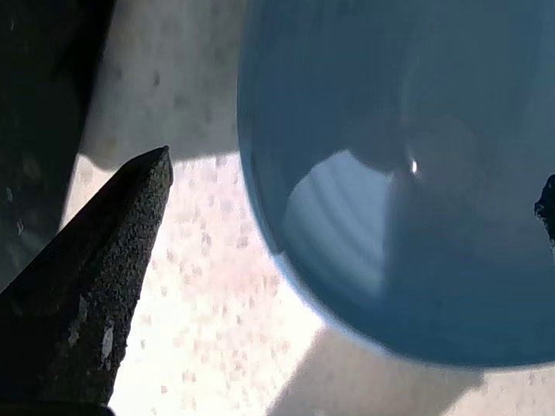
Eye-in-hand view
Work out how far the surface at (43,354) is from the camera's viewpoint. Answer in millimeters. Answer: 70
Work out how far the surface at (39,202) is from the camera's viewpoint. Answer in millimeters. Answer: 128
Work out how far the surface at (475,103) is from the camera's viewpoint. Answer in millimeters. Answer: 144
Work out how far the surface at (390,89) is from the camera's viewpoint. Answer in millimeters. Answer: 134
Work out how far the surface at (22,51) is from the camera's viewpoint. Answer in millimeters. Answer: 107
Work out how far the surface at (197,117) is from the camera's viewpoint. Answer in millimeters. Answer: 124
